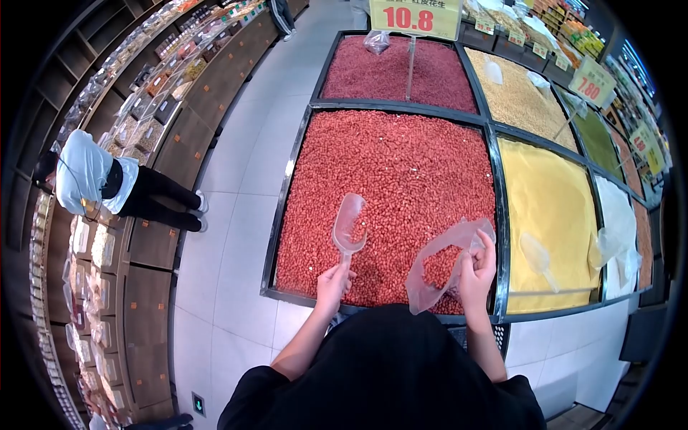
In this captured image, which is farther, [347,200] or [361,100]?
[361,100]

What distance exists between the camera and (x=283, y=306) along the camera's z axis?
1.444 m

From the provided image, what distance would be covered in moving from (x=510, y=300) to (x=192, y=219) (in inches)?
85.46

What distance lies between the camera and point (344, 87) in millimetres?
882

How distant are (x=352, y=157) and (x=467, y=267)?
0.501 meters

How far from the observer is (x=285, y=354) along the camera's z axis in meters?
0.424

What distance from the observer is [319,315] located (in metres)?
0.470

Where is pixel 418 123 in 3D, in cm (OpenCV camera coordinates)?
(29.7, -39.0, 76.6)

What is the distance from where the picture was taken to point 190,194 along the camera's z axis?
5.270 feet

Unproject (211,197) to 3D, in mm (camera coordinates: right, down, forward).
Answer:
(-1188, -238, 1739)

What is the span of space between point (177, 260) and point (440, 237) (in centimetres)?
207.4

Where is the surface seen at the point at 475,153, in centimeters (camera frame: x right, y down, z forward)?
(50.7, -26.6, 70.5)

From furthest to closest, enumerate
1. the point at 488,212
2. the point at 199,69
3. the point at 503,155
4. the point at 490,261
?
the point at 199,69 > the point at 503,155 > the point at 488,212 > the point at 490,261

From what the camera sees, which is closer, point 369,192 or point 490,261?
point 490,261

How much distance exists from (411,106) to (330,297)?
77.1 centimetres

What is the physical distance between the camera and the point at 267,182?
181.3 centimetres

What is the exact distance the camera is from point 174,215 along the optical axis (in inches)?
55.44

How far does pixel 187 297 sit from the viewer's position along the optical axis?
4.920 ft

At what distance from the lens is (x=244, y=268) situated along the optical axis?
1.550 meters

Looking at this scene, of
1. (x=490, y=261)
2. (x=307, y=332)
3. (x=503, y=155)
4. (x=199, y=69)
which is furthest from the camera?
(x=199, y=69)

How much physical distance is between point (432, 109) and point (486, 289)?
28.60 inches

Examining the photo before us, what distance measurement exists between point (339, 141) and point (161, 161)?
147.6 cm

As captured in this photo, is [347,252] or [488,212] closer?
[347,252]
